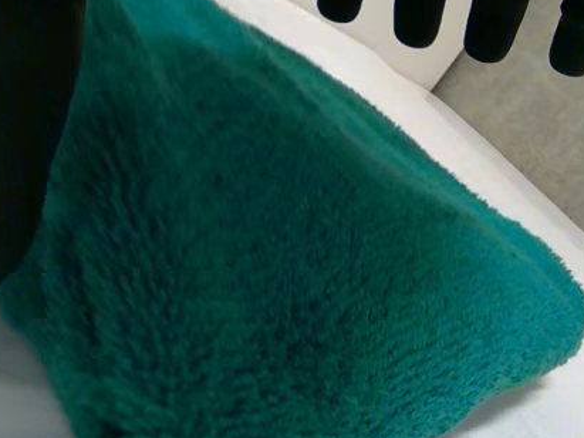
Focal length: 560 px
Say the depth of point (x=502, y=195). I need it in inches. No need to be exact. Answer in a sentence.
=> It's about 21 inches away.
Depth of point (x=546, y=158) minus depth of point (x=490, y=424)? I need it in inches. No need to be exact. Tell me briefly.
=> 24 inches behind.
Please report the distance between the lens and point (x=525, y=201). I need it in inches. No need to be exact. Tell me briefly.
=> 24 inches from the camera.
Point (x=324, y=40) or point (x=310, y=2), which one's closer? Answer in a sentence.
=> I'd say point (x=324, y=40).
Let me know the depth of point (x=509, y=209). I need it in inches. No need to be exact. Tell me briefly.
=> Approximately 20 inches.
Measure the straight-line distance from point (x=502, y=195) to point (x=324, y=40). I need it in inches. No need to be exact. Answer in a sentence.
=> It comes to 11 inches.
